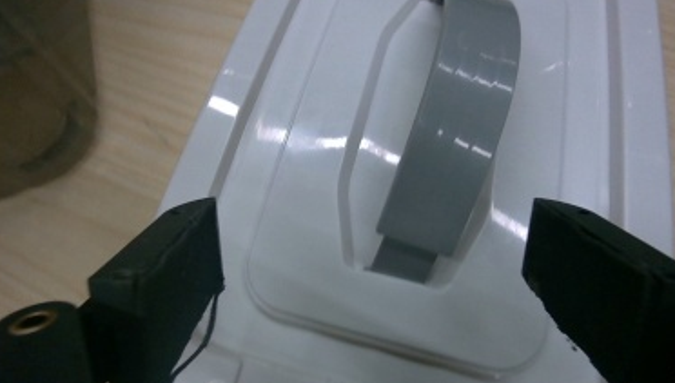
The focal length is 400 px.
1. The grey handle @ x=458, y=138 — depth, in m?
0.112 meters
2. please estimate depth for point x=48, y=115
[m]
0.171 meters
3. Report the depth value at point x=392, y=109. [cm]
16.3 centimeters
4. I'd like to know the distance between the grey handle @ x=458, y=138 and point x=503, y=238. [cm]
4.9 centimeters
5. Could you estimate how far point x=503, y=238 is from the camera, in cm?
14.0 centimeters
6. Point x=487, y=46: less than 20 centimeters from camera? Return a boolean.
true
